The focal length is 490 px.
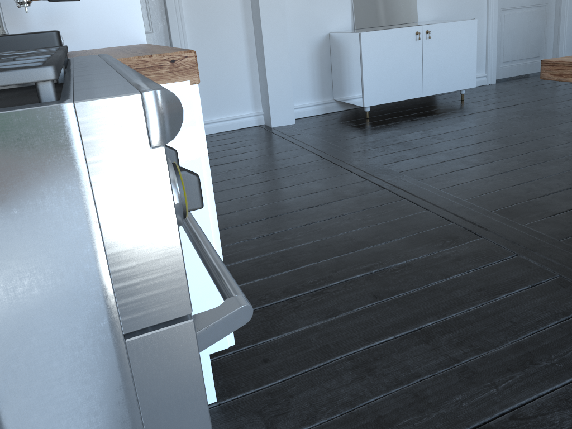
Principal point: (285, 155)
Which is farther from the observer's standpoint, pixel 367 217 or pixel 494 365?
pixel 367 217

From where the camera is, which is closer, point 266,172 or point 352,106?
point 266,172

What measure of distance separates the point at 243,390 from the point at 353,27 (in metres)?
3.80

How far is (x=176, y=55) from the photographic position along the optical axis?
40.5 inches

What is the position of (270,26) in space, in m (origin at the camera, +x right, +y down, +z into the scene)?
(-0.13, -1.06, 4.03)

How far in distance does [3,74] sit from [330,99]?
4373 mm

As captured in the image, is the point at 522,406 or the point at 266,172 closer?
the point at 522,406

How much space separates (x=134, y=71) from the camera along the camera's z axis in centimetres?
53

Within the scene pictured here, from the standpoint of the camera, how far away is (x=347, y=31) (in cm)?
600

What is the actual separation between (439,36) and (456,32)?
0.58 feet

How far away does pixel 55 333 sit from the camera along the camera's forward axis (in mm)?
354

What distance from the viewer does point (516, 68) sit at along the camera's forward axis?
18.1 feet

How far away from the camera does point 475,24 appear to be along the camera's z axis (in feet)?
14.4

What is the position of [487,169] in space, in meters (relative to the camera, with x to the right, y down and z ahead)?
(1.12, 0.08, 2.74)

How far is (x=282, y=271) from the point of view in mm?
1864

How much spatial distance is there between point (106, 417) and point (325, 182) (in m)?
2.43

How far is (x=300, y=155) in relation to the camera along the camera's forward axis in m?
3.35

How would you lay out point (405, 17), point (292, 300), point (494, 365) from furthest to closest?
point (405, 17) > point (292, 300) > point (494, 365)

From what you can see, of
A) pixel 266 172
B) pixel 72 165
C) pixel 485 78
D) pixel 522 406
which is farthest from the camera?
pixel 485 78

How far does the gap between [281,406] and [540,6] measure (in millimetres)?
5571

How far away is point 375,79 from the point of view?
411cm

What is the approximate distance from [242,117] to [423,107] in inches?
64.6

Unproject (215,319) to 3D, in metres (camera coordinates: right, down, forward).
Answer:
(-0.06, 0.14, 0.43)
